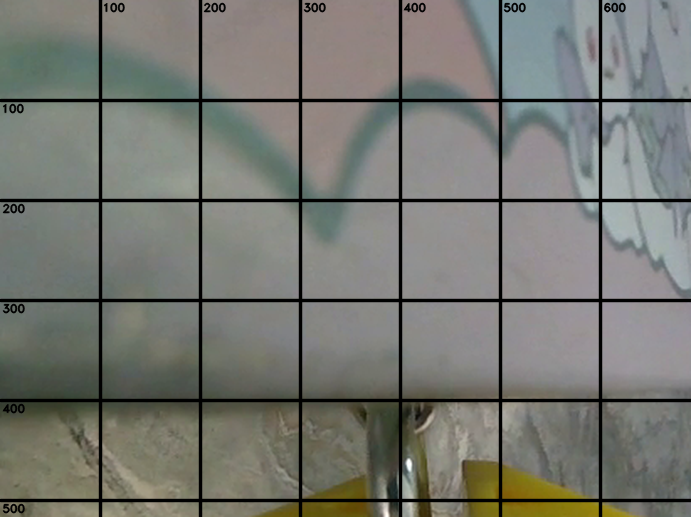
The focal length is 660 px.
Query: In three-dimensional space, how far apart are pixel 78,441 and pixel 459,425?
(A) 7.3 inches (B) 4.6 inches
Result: B
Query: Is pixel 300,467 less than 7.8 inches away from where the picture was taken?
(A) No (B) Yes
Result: B
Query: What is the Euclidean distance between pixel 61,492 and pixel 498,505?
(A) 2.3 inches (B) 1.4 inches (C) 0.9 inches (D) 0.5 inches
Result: A
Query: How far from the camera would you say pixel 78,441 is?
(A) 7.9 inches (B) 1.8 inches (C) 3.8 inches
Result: C
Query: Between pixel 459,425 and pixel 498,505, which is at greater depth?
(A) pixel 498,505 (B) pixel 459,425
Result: B
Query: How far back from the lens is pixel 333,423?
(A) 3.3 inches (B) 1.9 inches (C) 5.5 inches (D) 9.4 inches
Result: C
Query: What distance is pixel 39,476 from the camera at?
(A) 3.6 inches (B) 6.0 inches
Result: A
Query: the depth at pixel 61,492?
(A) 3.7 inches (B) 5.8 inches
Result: A
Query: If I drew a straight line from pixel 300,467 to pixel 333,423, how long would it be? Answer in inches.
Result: 0.5 inches
